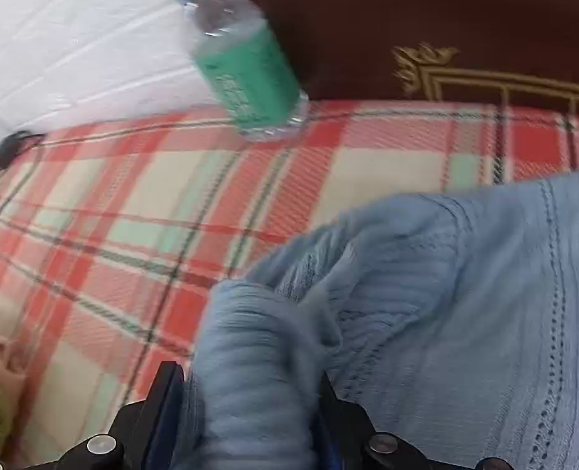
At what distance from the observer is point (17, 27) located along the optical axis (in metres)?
0.353

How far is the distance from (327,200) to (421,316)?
0.334ft

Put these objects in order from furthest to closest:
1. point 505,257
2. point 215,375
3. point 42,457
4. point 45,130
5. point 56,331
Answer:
point 45,130, point 56,331, point 42,457, point 505,257, point 215,375

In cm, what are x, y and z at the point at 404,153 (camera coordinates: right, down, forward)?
(7.4, -5.2, 23.5)

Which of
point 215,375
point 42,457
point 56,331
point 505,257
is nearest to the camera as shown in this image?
point 215,375

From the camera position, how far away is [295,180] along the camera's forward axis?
0.858 feet

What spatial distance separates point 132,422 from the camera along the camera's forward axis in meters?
0.079

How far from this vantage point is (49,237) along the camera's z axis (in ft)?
1.254

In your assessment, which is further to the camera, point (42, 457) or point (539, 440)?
point (42, 457)

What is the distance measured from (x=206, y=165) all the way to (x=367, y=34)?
0.553ft

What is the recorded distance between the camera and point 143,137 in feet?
1.310

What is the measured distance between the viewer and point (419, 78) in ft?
0.836

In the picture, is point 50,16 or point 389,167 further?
point 50,16

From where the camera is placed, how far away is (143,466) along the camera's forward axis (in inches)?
2.59

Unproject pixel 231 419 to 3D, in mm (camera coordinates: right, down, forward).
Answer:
(-14, 48, 91)

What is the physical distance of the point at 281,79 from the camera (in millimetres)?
279

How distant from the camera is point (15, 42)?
1.256 feet

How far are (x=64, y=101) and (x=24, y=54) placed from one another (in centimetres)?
10.5

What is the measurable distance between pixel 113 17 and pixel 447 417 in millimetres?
423

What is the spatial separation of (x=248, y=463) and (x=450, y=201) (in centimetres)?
15.0

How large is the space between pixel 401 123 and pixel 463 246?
117mm

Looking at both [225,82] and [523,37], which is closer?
[523,37]

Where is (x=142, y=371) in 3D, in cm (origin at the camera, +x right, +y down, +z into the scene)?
(-9.7, 9.1, 23.4)
